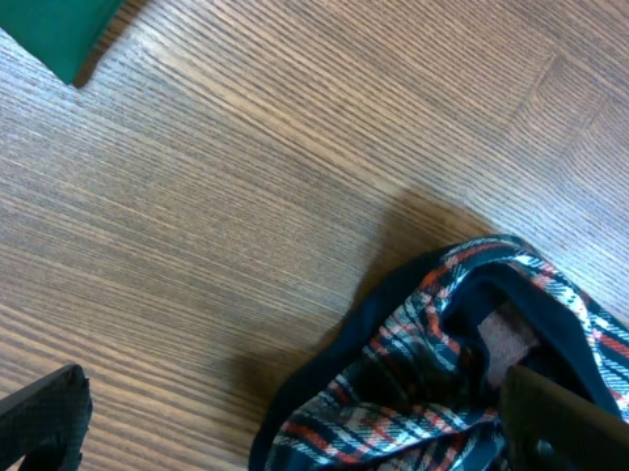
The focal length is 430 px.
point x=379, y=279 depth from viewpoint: 215 millimeters.
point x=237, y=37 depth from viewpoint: 169 millimeters.
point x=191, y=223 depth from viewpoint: 187 millimeters.
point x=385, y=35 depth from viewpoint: 181 millimeters.
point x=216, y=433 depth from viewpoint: 223 millimeters.
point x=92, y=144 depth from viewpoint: 170 millimeters.
